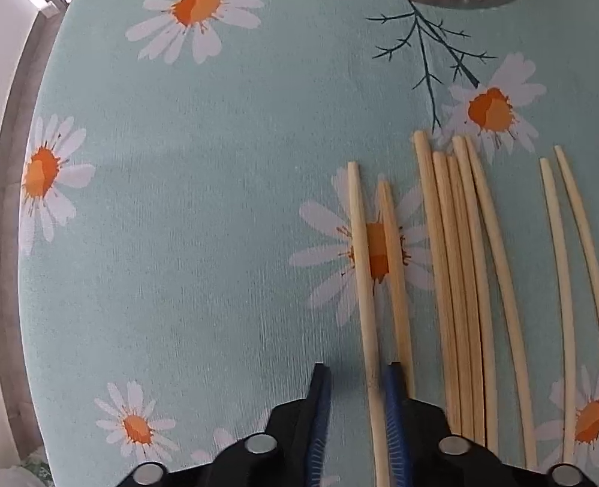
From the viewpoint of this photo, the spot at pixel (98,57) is 13.8cm away.
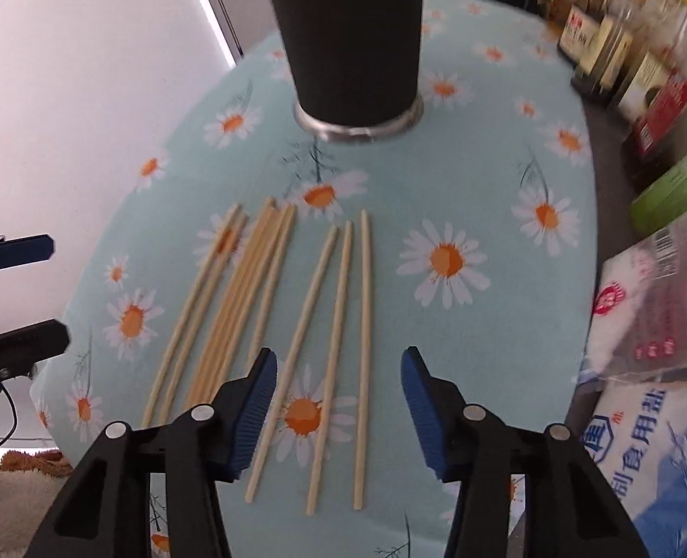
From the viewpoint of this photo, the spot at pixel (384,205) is 21.7cm away.
